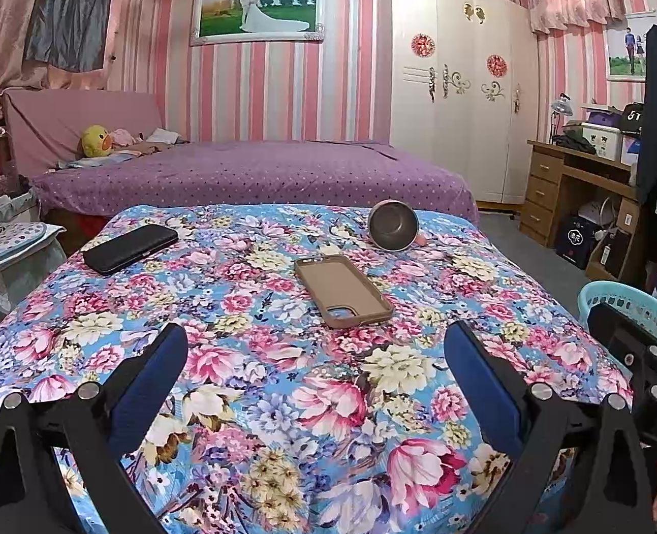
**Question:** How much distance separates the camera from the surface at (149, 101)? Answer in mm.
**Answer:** 2403 mm or so.

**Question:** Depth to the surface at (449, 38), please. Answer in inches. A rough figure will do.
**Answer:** The camera is 79 in from the surface at (449, 38).

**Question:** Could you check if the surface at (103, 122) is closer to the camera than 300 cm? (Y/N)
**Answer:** Y

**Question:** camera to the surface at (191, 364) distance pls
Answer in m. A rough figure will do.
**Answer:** Maybe 0.24 m.

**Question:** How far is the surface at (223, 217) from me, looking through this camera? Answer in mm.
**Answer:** Approximately 551 mm.

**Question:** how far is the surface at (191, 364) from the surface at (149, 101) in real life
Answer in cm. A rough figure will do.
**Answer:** About 319 cm, straight-line.

